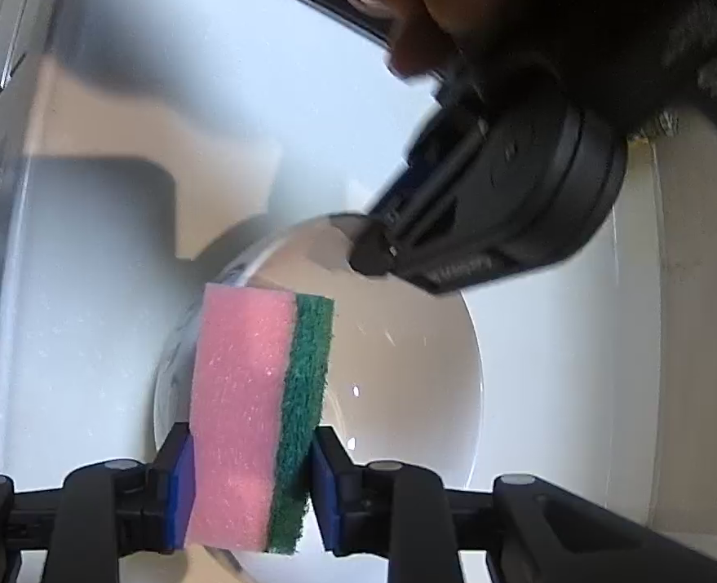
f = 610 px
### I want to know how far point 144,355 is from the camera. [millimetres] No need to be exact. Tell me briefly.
About 193 millimeters.

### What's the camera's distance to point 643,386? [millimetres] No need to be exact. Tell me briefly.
About 568 millimeters from the camera.

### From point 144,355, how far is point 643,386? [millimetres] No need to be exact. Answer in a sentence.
It's about 529 millimeters.

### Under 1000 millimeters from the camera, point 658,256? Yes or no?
yes

